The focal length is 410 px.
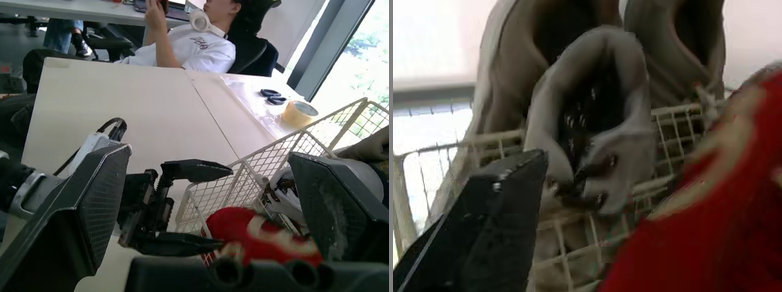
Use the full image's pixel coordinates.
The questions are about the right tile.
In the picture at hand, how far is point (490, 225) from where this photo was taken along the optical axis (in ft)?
0.233

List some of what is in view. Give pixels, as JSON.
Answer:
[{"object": "red shoe", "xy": [758, 224]}]

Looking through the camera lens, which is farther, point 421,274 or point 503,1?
point 503,1

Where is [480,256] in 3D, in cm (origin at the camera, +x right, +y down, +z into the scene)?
(-1.7, 1.8, 6.8)

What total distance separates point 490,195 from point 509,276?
0.64 inches

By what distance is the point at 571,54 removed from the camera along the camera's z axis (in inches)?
7.51

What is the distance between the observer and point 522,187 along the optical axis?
0.087 m

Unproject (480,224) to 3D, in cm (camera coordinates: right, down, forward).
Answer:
(-1.7, 1.3, 6.9)

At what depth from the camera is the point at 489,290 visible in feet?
0.231

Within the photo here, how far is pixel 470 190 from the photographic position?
0.076 metres

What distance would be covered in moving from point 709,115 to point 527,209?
21.4 centimetres

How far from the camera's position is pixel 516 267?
8.2 cm

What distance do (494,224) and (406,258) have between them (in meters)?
0.014

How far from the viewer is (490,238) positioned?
71 millimetres

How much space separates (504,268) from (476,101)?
0.206m

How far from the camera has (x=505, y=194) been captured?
7.7cm
